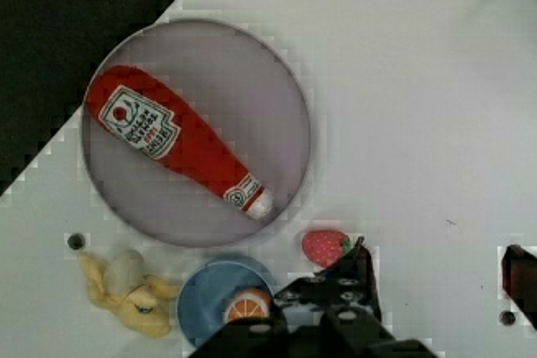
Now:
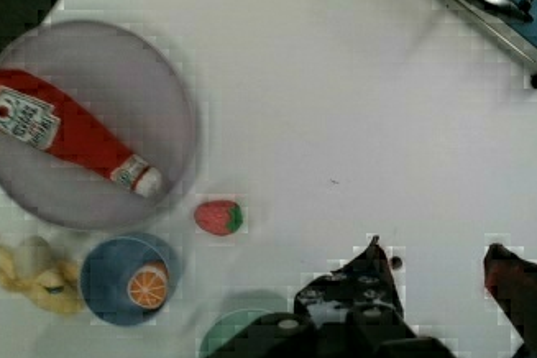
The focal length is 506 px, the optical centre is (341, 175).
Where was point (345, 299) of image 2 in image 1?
on the gripper
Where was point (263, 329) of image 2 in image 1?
on the gripper
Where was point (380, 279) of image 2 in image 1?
on the gripper
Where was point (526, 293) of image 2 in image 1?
on the gripper
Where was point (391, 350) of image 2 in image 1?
on the gripper
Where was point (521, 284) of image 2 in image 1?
on the gripper
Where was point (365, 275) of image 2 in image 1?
on the gripper
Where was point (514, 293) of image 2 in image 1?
on the gripper
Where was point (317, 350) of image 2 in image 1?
on the gripper
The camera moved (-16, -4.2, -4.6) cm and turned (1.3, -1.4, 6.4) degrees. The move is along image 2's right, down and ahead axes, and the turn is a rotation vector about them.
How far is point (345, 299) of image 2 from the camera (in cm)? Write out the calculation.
In image 1: it moves with the camera, so can't triangulate
Depth ≈ 12.5 cm
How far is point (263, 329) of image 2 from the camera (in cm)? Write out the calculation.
In image 1: it moves with the camera, so can't triangulate
Depth ≈ 10.3 cm
